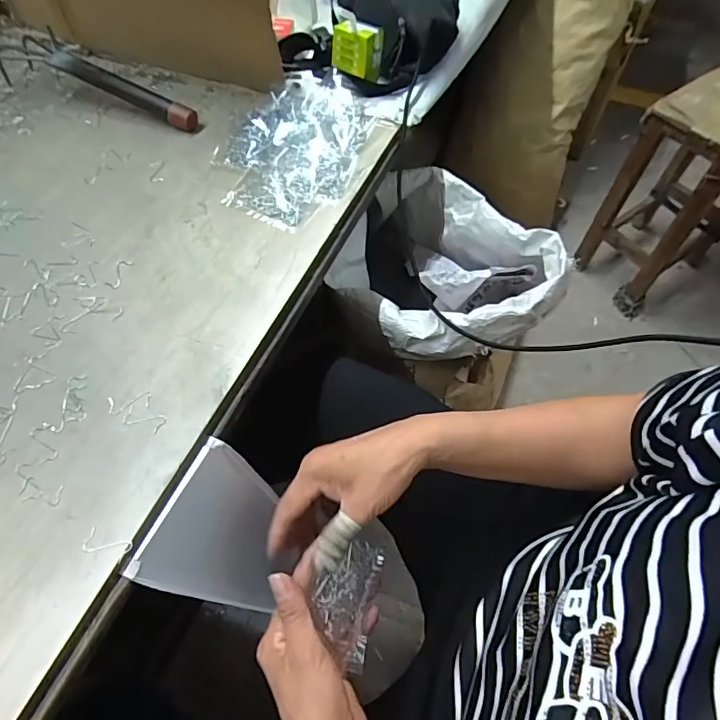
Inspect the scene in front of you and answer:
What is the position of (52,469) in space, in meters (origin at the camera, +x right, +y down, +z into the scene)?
(-0.247, 0.088, 0.377)

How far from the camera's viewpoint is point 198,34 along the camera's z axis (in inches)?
24.41

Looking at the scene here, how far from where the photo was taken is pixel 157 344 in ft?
1.43

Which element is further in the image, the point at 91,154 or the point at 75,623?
the point at 91,154

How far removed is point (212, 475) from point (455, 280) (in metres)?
0.41

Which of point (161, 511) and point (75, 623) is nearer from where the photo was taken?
point (75, 623)

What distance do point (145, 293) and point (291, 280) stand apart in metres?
0.15

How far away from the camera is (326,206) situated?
53.3cm

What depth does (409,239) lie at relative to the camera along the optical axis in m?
0.84

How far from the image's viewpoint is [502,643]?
0.34m

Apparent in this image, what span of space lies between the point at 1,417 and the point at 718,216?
66.65 inches

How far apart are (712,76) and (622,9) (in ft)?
1.37

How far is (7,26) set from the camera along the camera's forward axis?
0.74 metres

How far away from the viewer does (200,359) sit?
0.43m

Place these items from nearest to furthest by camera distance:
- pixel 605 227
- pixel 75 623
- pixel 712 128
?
pixel 75 623
pixel 712 128
pixel 605 227

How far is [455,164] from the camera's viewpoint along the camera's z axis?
1.42 metres

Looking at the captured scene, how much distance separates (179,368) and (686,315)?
1.53 m

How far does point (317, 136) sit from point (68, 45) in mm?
470

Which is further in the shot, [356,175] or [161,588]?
[356,175]

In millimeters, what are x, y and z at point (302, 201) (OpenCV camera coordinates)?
(-64, -174, 529)

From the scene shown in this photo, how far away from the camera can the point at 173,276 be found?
47.9 centimetres

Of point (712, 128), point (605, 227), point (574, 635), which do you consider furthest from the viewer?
point (605, 227)

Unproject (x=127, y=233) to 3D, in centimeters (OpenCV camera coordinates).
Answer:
(-25.4, -13.8, 51.2)
